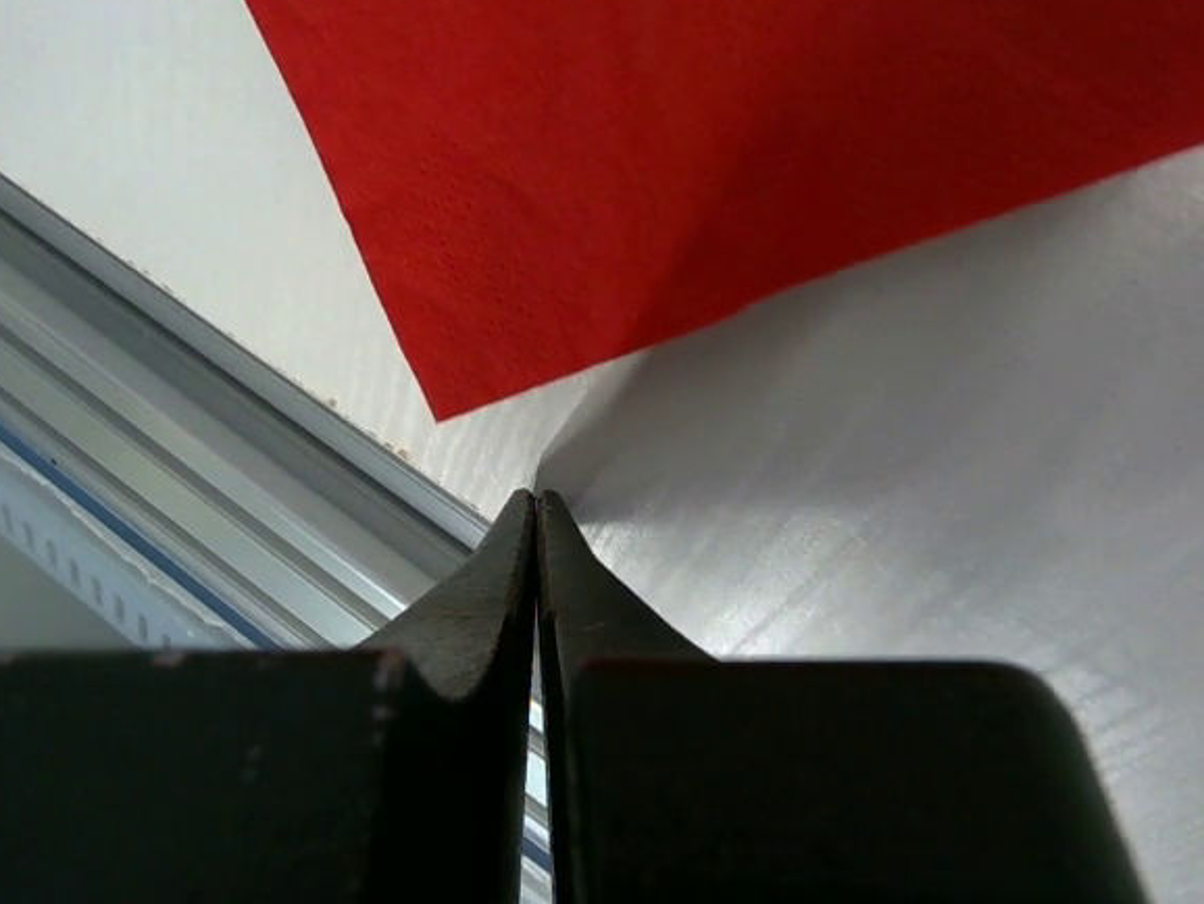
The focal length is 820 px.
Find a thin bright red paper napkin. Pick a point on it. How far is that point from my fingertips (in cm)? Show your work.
Where the fingertips would meet: at (540, 502), depth ≈ 14.9 cm
Thin bright red paper napkin: at (605, 123), depth ≈ 11.0 cm
Ahead = object depth − fingertip depth = 11.0 − 14.9 = -3.9 cm
Right of the fingertips ≈ 0.9 cm
Down from the fingertips ≈ -5.5 cm
Distance = √(ahead² + right² + down²) = √((-3.9)² + 0.9² + (-5.5)²) = 6.8 cm
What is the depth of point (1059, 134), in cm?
8.5
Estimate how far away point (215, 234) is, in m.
0.162
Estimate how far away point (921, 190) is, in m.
0.095
